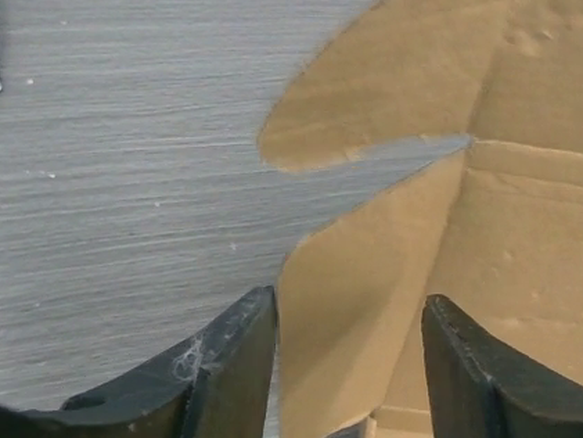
[request] Which is farther out, point (14, 79) or point (272, 25)?
[reply] point (272, 25)
[request] how much farther is point (161, 322) compared to point (453, 434)
[reply] 0.233m
[request] Find the distance between point (244, 234) and the camera.
[reply] 0.364m
[request] How much distance separates the camera from point (483, 420)?
[reply] 0.076m
[request] How far away from the viewer does point (266, 431) sit?
[reply] 0.317m
[request] How far apart are point (272, 25) and point (244, 234) in real space, point to point?
[reply] 0.180m
[request] Not the pixel distance, the real one: how far is point (161, 322) from point (483, 420)?
[reply] 0.279m
